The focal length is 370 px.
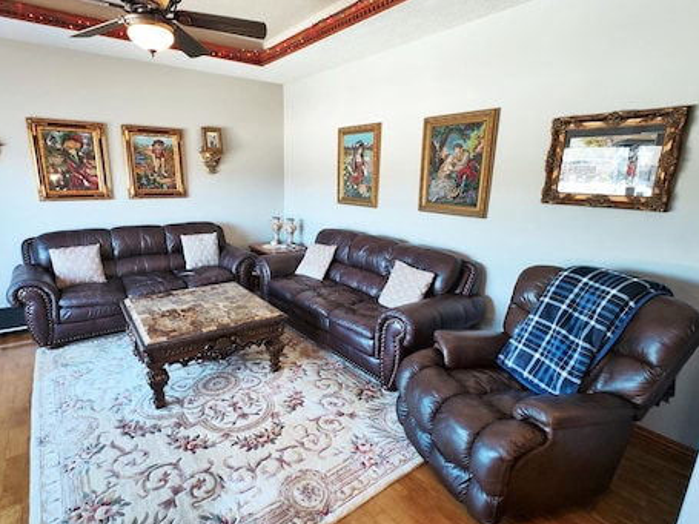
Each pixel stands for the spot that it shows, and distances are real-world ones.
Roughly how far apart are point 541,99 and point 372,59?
177 centimetres

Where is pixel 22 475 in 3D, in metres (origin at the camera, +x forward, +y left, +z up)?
(1.75, 1.70, -1.11)

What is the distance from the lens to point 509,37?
2700 mm

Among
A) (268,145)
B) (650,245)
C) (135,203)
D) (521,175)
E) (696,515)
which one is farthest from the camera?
(268,145)

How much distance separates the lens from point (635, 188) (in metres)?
2.27

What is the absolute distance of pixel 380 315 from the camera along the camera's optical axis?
2855 millimetres

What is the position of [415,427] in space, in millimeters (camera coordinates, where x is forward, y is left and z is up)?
(2038, -349, -910)

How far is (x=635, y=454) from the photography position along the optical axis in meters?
2.30

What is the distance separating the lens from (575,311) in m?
2.07

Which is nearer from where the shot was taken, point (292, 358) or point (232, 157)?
point (292, 358)

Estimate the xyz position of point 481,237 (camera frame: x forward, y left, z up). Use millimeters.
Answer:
(3071, -1049, 196)

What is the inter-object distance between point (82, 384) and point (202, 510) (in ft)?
5.17

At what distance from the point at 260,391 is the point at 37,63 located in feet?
12.2

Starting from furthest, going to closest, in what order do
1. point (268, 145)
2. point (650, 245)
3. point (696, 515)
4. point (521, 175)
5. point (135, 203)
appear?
point (268, 145) > point (135, 203) > point (521, 175) > point (650, 245) > point (696, 515)

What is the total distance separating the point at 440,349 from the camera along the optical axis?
2.21 metres

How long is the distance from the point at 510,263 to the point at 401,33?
2.06m

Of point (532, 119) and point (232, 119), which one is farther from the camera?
point (232, 119)

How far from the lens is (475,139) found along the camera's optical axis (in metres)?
2.99

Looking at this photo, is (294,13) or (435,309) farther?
(294,13)

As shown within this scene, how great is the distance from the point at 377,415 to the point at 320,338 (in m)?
0.97

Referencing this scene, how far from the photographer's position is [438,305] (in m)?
2.72

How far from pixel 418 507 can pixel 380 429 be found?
550mm

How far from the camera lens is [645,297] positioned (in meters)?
1.92
